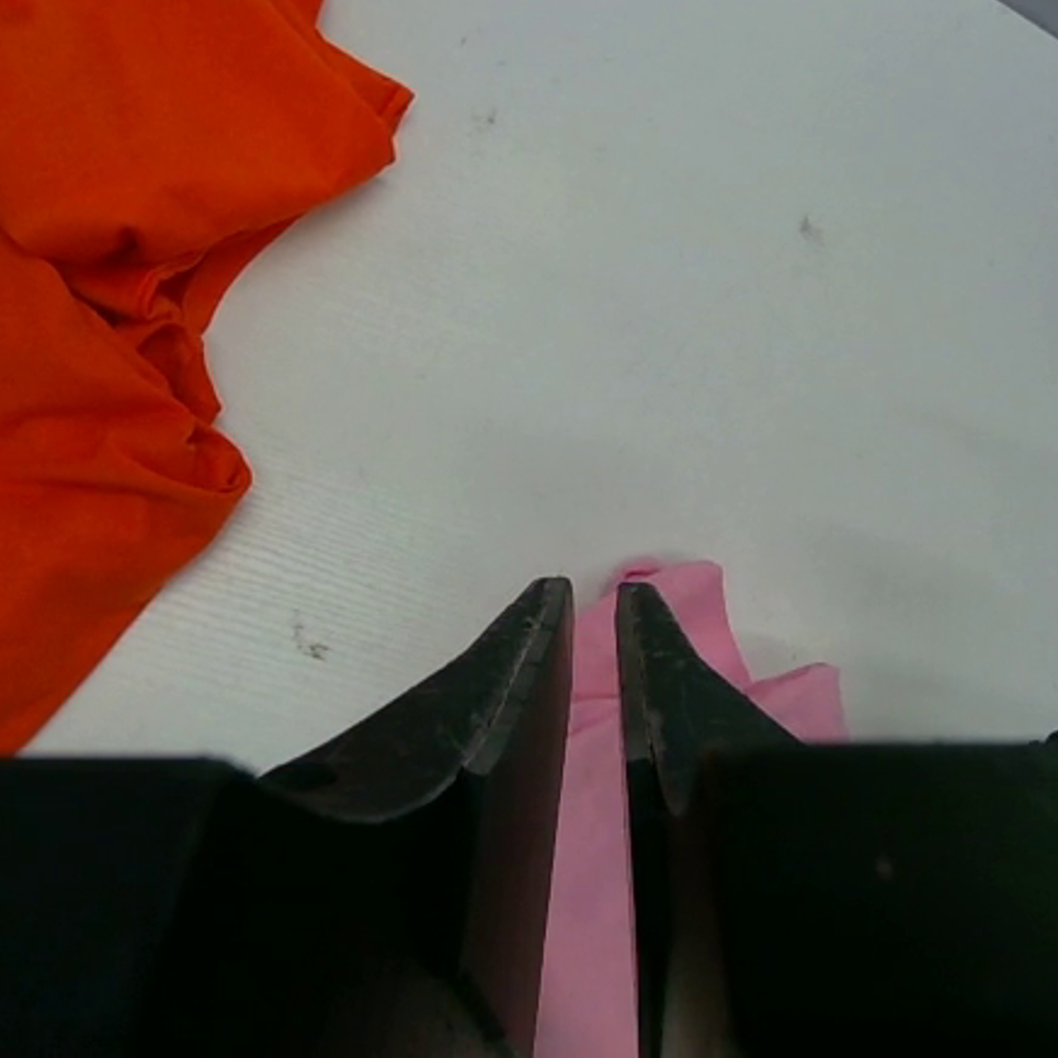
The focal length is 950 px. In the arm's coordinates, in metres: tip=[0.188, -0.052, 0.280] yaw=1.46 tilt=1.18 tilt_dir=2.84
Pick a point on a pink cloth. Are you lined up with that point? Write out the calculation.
Pink cloth: pixel (588, 950)
Spot straight below the gripper: (343, 685)
Gap right in the image ≈ 0.102 m
Gap up in the image ≈ -0.105 m
Image right, in the arm's axes = (cos(yaw), sin(yaw)) = (cos(1.46), sin(1.46)) = (0.111, 0.994)
Image up, in the arm's axes = (-sin(yaw), cos(yaw)) = (-0.994, 0.111)
Move = gap right * image right + gap up * image up = 0.102 * (0.111, 0.994) + (-0.105) * (-0.994, 0.111) = (0.116, 0.090) m
New position = tip + move = (0.188, -0.052) + (0.116, 0.090) = (0.304, 0.038) m
Distance to move = sqrt(0.116^2 + 0.090^2) = 0.147 m
Lined up (within 0.02 m)? 0.147 >= 0.02, so no
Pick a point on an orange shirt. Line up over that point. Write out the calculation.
Orange shirt: pixel (110, 98)
Spot straight below the gripper: (343, 685)
Gap right in the image ≈ -0.111 m
Gap up in the image ≈ 0.207 m
Image right, in the arm's axes = (cos(yaw), sin(yaw)) = (cos(1.46), sin(1.46)) = (0.111, 0.994)
Image up, in the arm's axes = (-sin(yaw), cos(yaw)) = (-0.994, 0.111)
Move = gap right * image right + gap up * image up = -0.111 * (0.111, 0.994) + 0.207 * (-0.994, 0.111) = (-0.218, -0.087) m
New position = tip + move = (0.188, -0.052) + (-0.218, -0.087) = (-0.030, -0.139) m
Distance to move = sqrt((-0.218)^2 + (-0.087)^2) = 0.235 m
Lined up before moving (within 0.02 m)? 0.235 >= 0.02, so no
